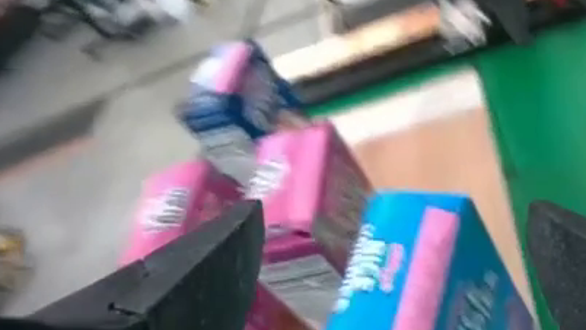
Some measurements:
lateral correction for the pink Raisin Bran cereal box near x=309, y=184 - Left
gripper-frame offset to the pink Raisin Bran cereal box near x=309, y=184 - 0.03 meters to the left; 0.03 meters down; 0.09 meters forward
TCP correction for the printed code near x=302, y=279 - 0.03 meters to the left; 0.07 meters down
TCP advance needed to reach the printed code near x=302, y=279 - 0.08 meters
